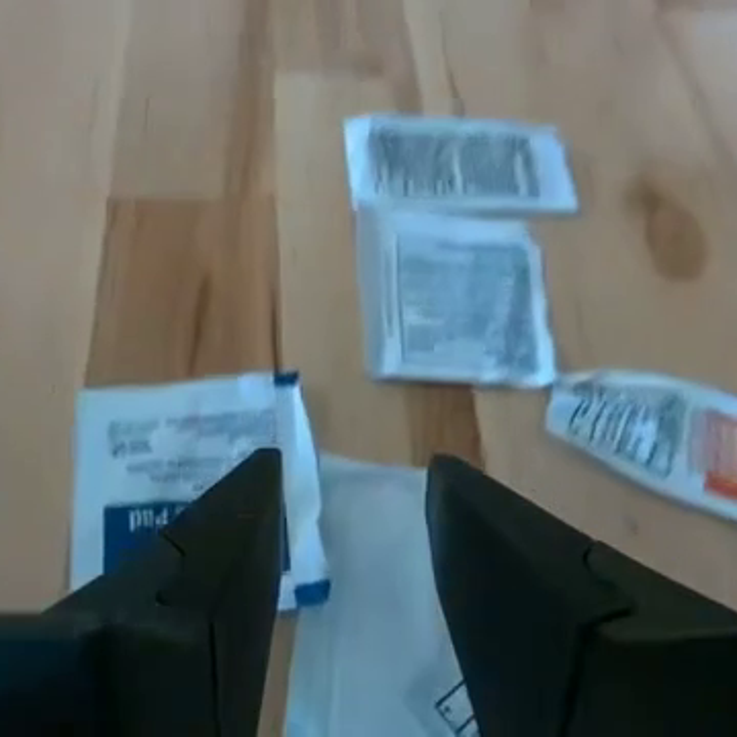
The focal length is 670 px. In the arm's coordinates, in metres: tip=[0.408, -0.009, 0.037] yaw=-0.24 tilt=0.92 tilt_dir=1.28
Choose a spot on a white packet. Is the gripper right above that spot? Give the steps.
White packet: pixel (709, 447)
Going straight down, the gripper lands at: (348, 548)
Offset right in the image: about 0.085 m
Offset up in the image: about 0.025 m
Image right, in the arm's axes = (cos(yaw), sin(yaw)) = (cos(-0.24), sin(-0.24)) = (0.971, -0.238)
Image up, in the arm's axes = (-sin(yaw), cos(yaw)) = (0.238, 0.971)
Move = offset right * image right + offset up * image up = 0.085 * (0.971, -0.238) + 0.025 * (0.238, 0.971) = (0.088, 0.004) m
New position = tip + move = (0.408, -0.009) + (0.088, 0.004) = (0.496, -0.005) m
Distance to move = sqrt(0.088^2 + 0.004^2) = 0.088 m
Lined up (within 0.02 m)? 0.088 >= 0.02, so no
